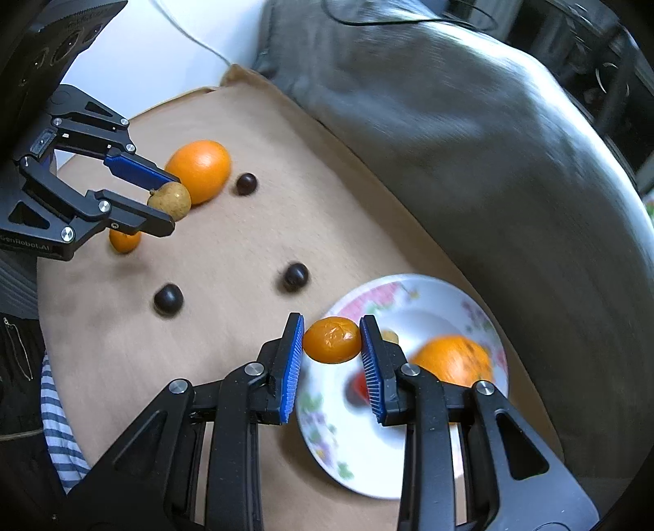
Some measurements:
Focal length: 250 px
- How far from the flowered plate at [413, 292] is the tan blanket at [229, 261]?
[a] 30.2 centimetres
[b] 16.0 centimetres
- [b] 16.0 centimetres
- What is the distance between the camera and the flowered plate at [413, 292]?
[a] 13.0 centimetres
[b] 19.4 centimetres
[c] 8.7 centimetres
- [b] 19.4 centimetres
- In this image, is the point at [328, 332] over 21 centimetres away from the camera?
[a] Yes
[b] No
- [b] No
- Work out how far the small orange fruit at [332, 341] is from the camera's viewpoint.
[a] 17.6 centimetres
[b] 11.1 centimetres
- [b] 11.1 centimetres
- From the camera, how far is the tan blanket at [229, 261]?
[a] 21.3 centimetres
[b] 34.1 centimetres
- [a] 21.3 centimetres
